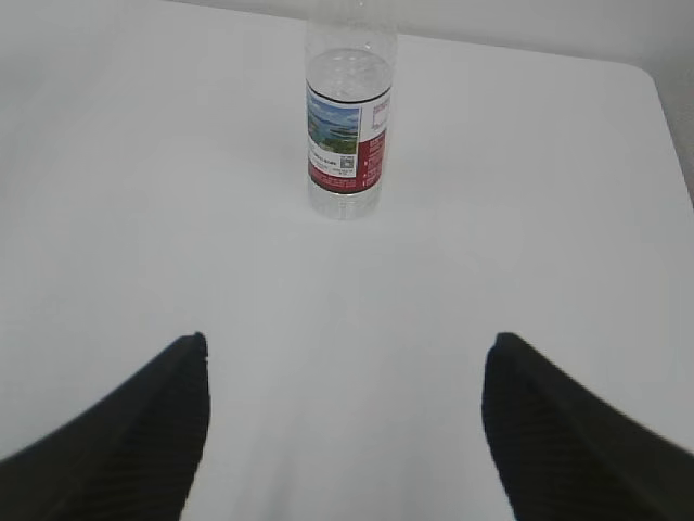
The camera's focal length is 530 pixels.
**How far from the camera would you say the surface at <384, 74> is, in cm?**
About 36.1 centimetres.

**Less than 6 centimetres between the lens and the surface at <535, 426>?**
No.

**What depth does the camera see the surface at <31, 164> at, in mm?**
About 475 millimetres.

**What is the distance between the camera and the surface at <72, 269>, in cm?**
About 40.9 centimetres.

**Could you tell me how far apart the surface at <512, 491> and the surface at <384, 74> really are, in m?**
About 0.304 metres.

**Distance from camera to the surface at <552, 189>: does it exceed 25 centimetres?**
Yes.

